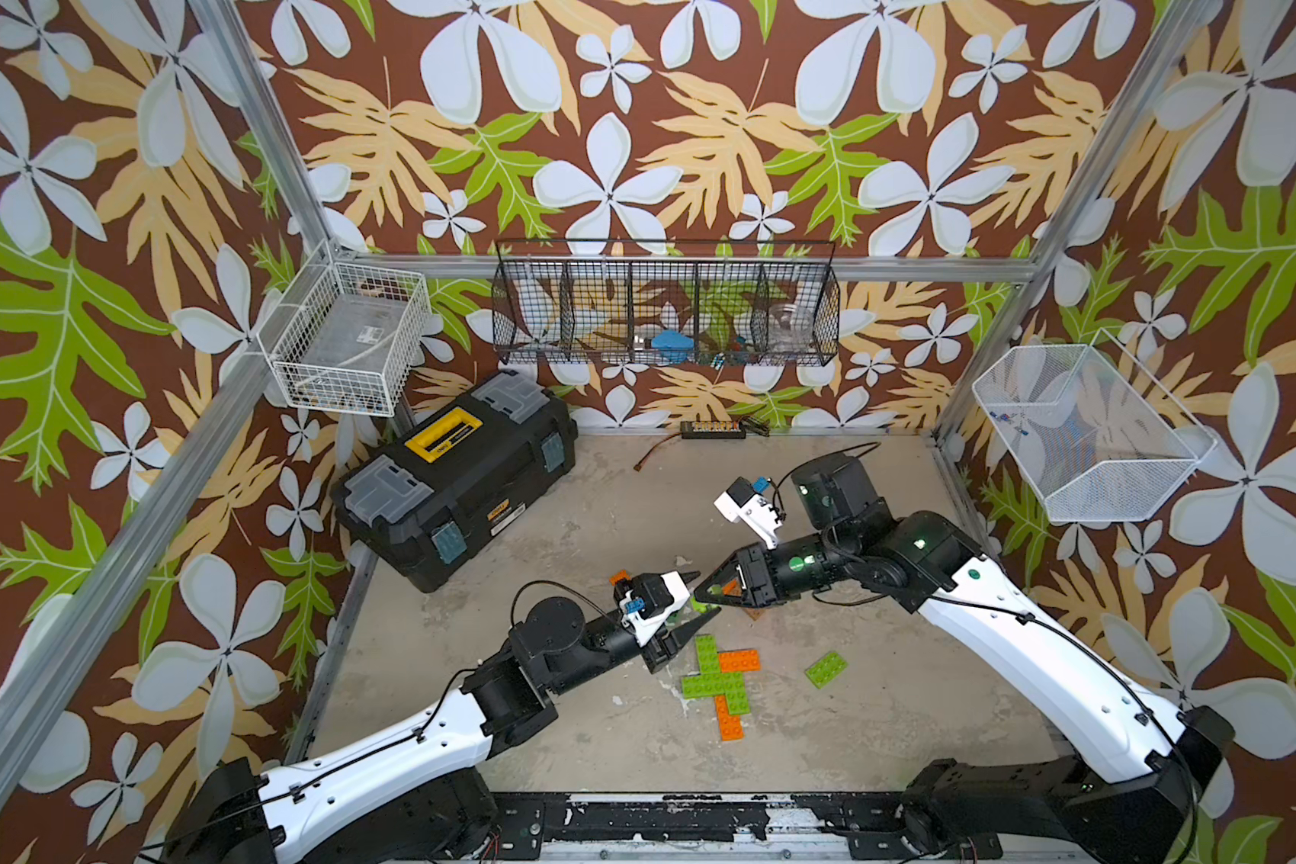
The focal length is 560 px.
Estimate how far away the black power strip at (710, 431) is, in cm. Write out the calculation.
Endpoints: (678, 431), (743, 431)
True span ≈ 14.2 cm
Span in pixels = 743 − 678 = 65 px
Distance = focal length × true span ÷ span in pixels = 560 × 14.2 ÷ 65 = 122.3 cm
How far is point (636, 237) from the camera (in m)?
0.928
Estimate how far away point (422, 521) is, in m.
0.878
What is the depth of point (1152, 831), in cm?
39.5
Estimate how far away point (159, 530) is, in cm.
58.9
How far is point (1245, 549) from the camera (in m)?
0.619
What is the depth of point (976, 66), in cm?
74.5
